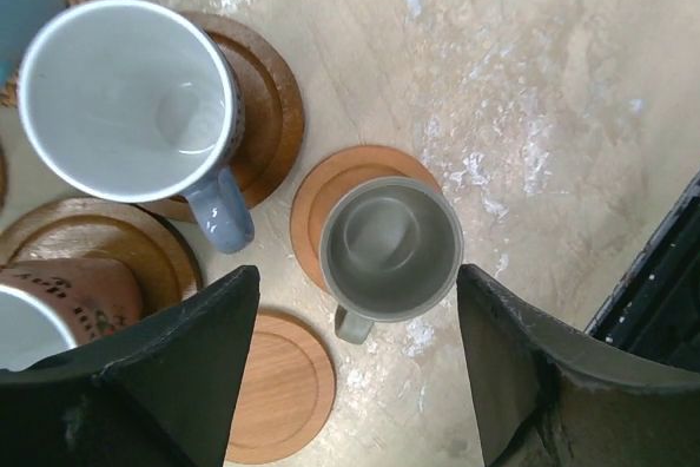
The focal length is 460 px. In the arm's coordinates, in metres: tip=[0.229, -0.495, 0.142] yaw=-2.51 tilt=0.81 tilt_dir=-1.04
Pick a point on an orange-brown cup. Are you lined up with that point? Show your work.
Orange-brown cup: at (61, 304)
Where the gripper would land, going straight down: (347, 240)
Gap right in the image ≈ -0.104 m
Gap up in the image ≈ -0.014 m
Image right, in the arm's axes = (cos(yaw), sin(yaw)) = (cos(-2.51), sin(-2.51)) = (-0.807, -0.590)
Image up, in the arm's axes = (-sin(yaw), cos(yaw)) = (0.590, -0.807)
Move = gap right · image right + gap up · image up = -0.104 · (-0.807, -0.590) + (-0.014) · (0.590, -0.807) = (0.076, 0.073) m
New position = tip + move = (0.229, -0.495) + (0.076, 0.073) = (0.305, -0.422) m
Distance to move = √(0.076² + 0.073²) = 0.105 m
Lined up (within 0.02 m)? 0.105 ≥ 0.02, so no
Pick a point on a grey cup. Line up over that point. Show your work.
Grey cup: at (391, 247)
Where the gripper would land, going straight down: (347, 240)
Gap right in the image ≈ 0.025 m
Gap up in the image ≈ -0.005 m
Image right, in the arm's axes = (cos(yaw), sin(yaw)) = (cos(-2.51), sin(-2.51)) = (-0.807, -0.590)
Image up, in the arm's axes = (-sin(yaw), cos(yaw)) = (0.590, -0.807)
Move = gap right · image right + gap up · image up = 0.025 · (-0.807, -0.590) + (-0.005) · (0.590, -0.807) = (-0.023, -0.011) m
New position = tip + move = (0.229, -0.495) + (-0.023, -0.011) = (0.206, -0.506) m
Distance to move = √((-0.023)² + (-0.011)²) = 0.025 m
Lined up to begin with (within 0.02 m)? 0.025 ≥ 0.02, so no
